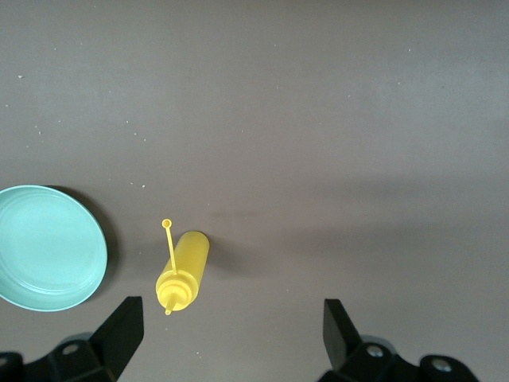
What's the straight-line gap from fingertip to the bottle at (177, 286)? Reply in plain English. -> Straight-line range from the fingertips to the bottle at (177, 286): 190 mm.
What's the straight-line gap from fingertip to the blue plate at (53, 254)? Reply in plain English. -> Straight-line range from the fingertips to the blue plate at (53, 254): 436 mm.
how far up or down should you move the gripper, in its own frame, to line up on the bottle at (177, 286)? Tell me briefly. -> It's 61 mm down in the gripper's frame.
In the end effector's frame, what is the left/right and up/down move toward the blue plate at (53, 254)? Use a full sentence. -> Move the gripper 302 mm to the left and 72 mm down.
